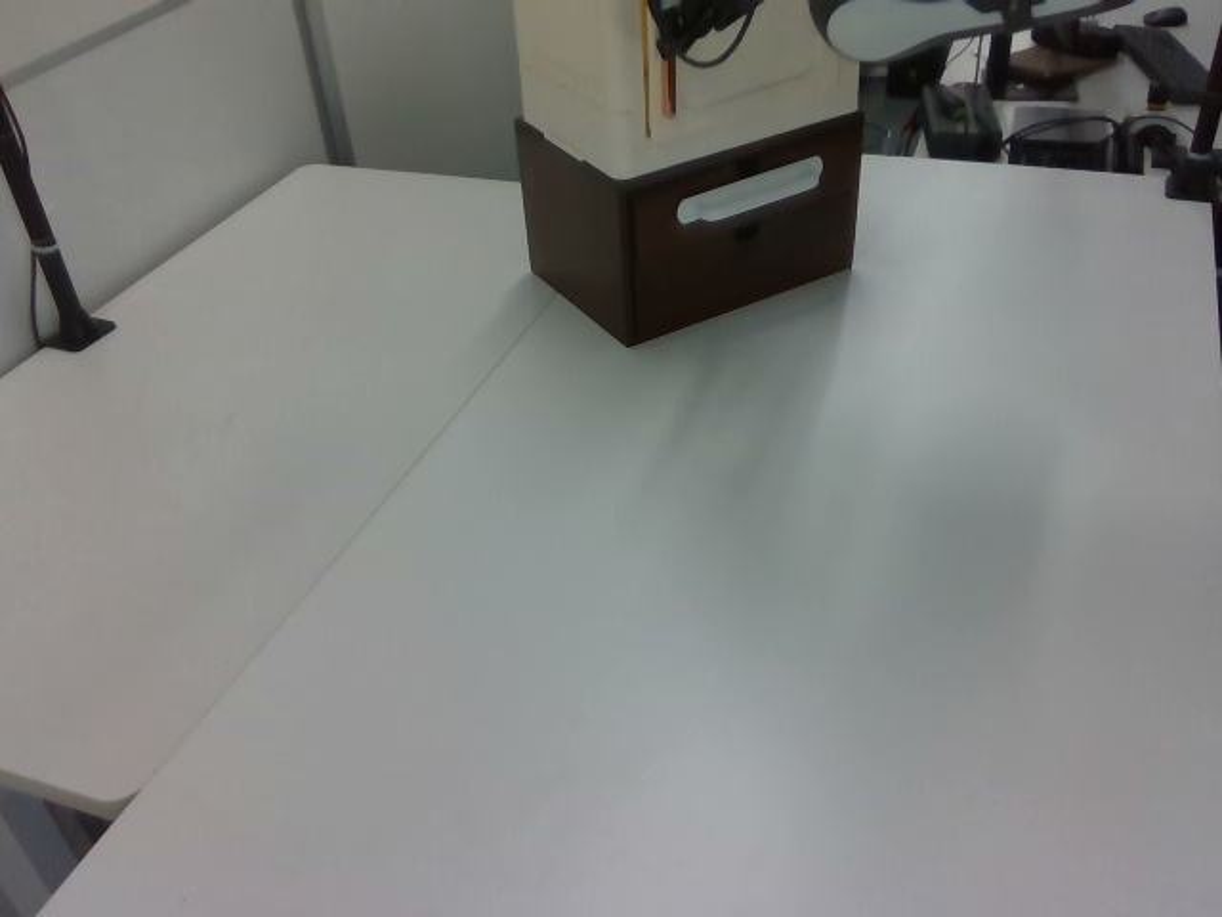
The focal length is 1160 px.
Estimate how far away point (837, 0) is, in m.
0.925
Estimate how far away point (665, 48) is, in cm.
119.1
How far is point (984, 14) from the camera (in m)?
0.903
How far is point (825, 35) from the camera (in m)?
0.955
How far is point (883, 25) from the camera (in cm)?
92.2
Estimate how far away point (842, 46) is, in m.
0.951
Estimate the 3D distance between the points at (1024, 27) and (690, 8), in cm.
32.7
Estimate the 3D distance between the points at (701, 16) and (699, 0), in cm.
2.1
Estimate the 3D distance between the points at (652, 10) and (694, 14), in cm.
4.4
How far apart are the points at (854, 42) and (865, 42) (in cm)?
0.9
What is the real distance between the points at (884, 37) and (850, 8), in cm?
3.7
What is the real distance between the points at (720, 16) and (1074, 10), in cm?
35.9
